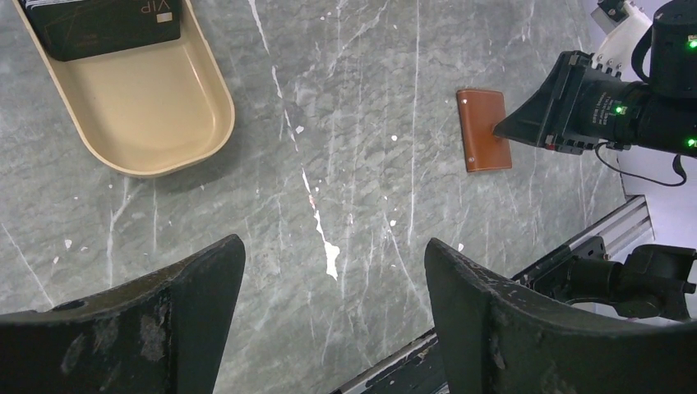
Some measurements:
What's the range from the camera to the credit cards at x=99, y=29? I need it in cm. Looks like 24.3 cm.
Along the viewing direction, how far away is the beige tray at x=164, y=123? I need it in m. 0.285 m.
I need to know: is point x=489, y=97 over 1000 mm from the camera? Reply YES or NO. NO
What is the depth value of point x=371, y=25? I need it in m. That's 0.393 m.
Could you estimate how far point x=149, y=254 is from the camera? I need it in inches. The depth is 11.0 in.
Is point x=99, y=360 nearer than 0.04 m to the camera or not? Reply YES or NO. NO
